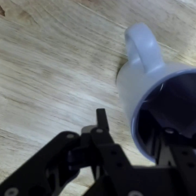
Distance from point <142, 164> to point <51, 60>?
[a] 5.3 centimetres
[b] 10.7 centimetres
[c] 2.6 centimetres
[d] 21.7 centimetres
d
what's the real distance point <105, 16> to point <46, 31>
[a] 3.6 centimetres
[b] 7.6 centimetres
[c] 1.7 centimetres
b
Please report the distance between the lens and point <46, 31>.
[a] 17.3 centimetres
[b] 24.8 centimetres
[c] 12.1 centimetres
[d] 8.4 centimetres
b
